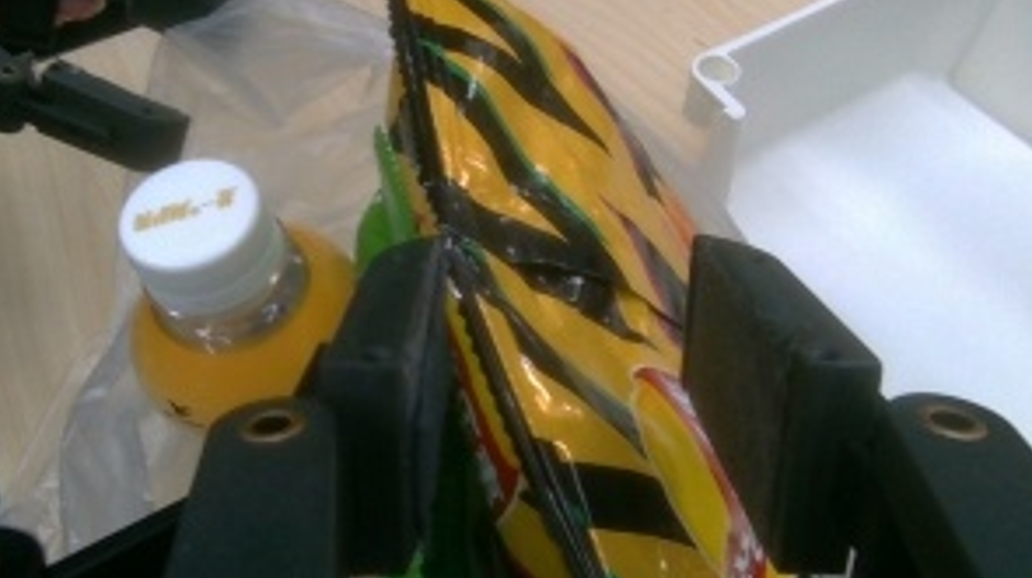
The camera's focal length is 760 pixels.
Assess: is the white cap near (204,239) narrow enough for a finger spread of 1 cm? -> no
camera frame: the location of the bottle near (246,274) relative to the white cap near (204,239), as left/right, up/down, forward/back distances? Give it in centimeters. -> right 0.6 cm, then down 0.7 cm, then forward 0.8 cm
